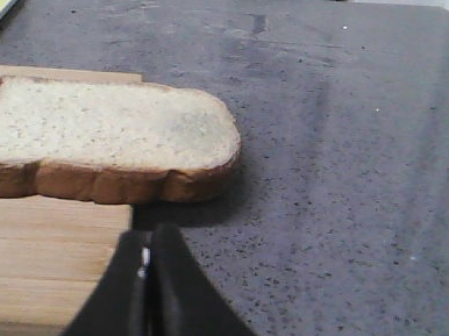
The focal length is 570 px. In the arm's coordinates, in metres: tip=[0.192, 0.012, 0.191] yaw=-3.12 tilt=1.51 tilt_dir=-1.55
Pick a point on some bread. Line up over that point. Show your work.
Bread: pixel (95, 138)
Spot straight below the gripper: below the picture
Error right in the picture ≈ -0.027 m
Error up in the picture ≈ 0.161 m
Picture right, in the arm's axes = (cos(yaw), sin(yaw)) = (cos(-3.12), sin(-3.12)) = (-1.000, -0.022)
Picture up, in the arm's axes = (-sin(yaw), cos(yaw)) = (0.022, -1.000)
Move = error right × picture right + error up × picture up = -0.027 × (-1.000, -0.022) + 0.161 × (0.022, -1.000) = (0.031, -0.160) m
Target = tip + move = (0.192, 0.012) + (0.031, -0.160) = (0.223, -0.148) m
Length of the move = √(0.031² + (-0.160)²) = 0.163 m
Already lined up (within 0.02 m)? 0.163 ≥ 0.02, so no
